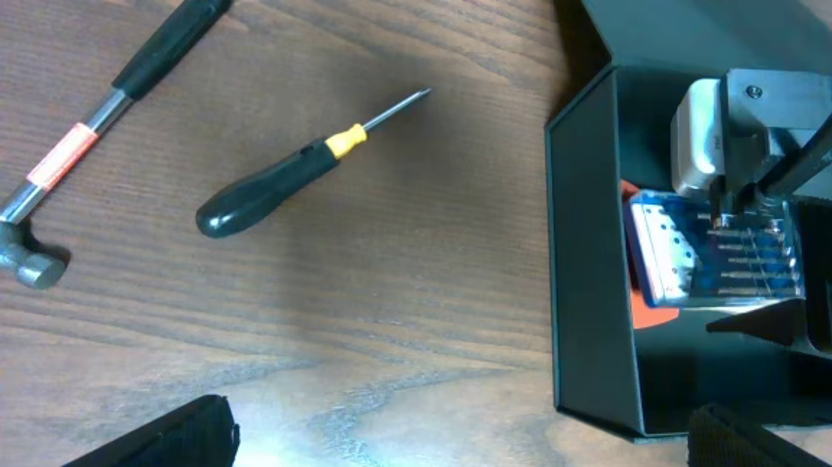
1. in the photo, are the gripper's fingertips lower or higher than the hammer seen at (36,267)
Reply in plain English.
In the photo, the gripper's fingertips appear lower than the hammer seen at (36,267).
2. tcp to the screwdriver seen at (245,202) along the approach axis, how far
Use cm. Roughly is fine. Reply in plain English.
The approach-axis offset between the TCP and the screwdriver seen at (245,202) is 16 cm.
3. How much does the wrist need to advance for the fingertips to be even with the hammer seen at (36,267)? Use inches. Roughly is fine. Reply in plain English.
The fingertips would come level with the hammer seen at (36,267) after a forward move of 5 in.
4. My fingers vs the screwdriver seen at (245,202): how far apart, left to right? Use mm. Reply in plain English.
The left-right offset of the screwdriver seen at (245,202) with respect to the end effector is 111 mm left.
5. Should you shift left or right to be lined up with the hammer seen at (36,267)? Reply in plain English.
With the gripper as reference, the hammer seen at (36,267) sits to the left.
